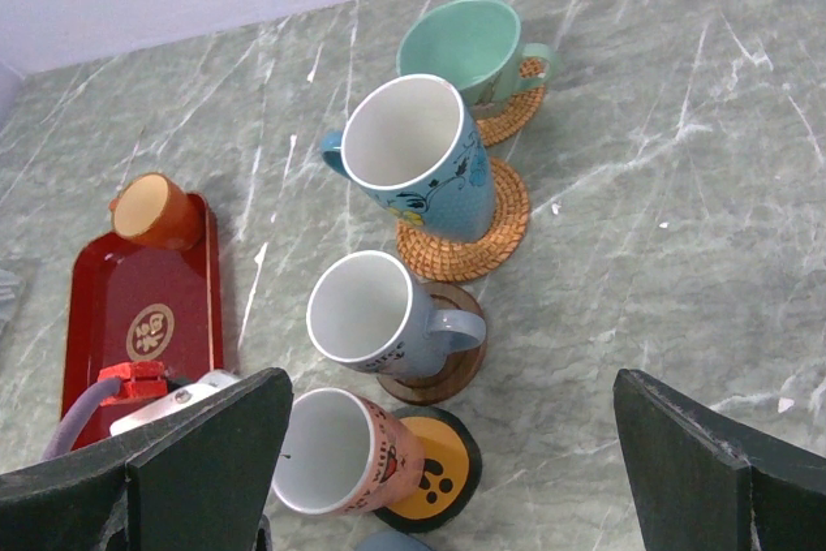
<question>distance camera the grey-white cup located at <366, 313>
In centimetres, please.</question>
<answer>About 35.6 cm.</answer>
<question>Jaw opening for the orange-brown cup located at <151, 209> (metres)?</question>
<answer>About 0.076 m.</answer>
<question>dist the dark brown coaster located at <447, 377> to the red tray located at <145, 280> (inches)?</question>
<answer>About 13.4 in.</answer>
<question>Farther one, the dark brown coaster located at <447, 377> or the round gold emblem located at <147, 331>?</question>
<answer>The round gold emblem.</answer>
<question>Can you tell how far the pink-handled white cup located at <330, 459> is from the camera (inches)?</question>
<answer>About 13.3 in.</answer>
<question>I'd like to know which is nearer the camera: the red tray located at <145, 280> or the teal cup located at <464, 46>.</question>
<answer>The teal cup.</answer>
